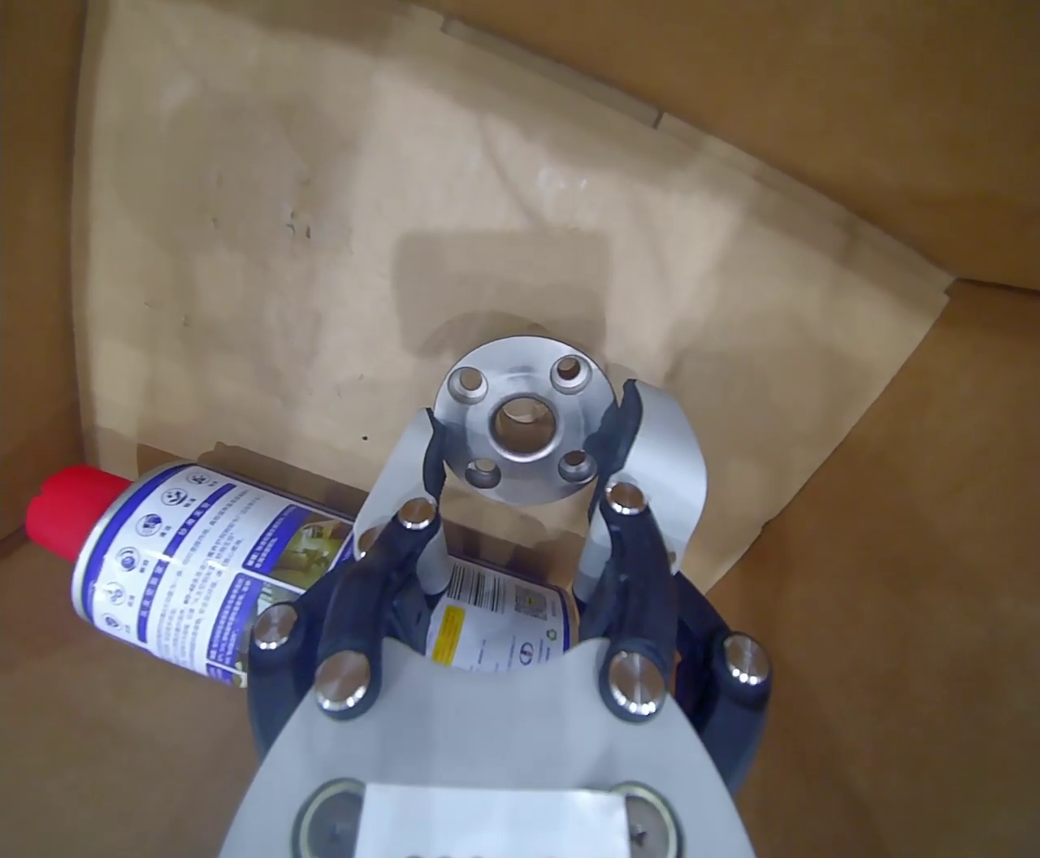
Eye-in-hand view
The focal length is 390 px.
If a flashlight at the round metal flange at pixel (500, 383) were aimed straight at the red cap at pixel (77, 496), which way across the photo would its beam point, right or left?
Left.
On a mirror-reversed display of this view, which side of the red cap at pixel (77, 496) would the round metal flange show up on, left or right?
Left.
